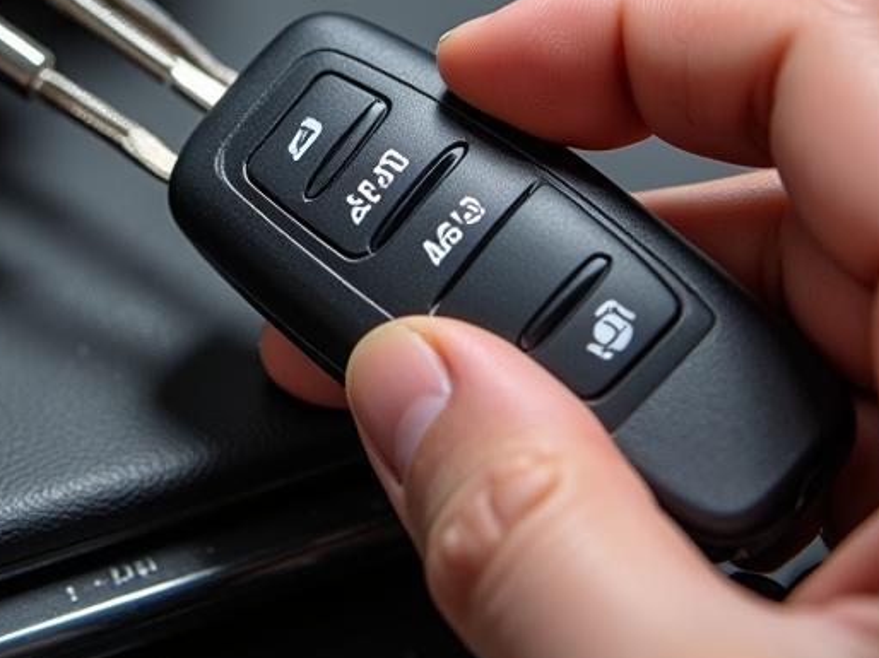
Set the gripper width for the black car key fob at x=510, y=262: how wide is it in cm?
Roughly 3.2 cm.
How far from the camera would you say the black car key fob at x=510, y=262 is in cm?
Roughly 28.2 cm.
Need to know how long the black car key fob at x=510, y=262 is before moving on. (in cm)
Roughly 7.3 cm.
